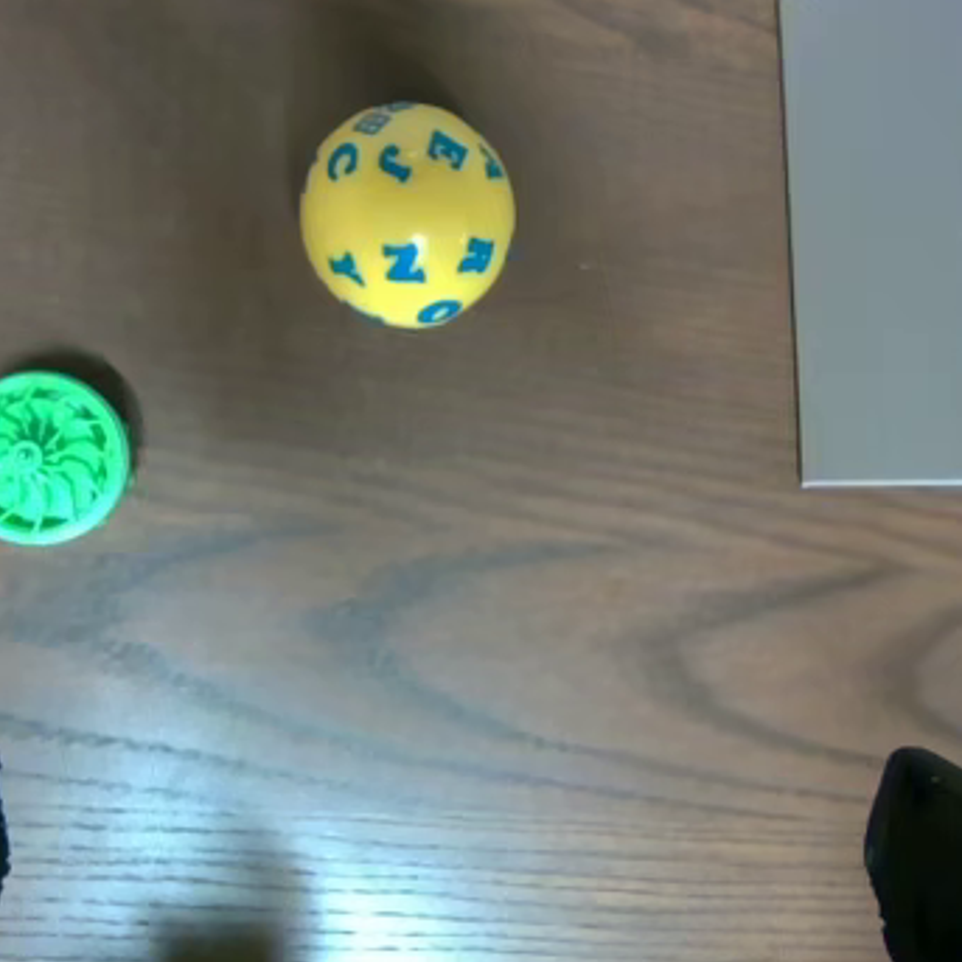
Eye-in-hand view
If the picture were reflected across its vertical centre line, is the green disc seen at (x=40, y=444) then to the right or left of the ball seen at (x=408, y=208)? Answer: Right
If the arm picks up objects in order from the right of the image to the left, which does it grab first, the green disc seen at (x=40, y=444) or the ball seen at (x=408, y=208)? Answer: The ball
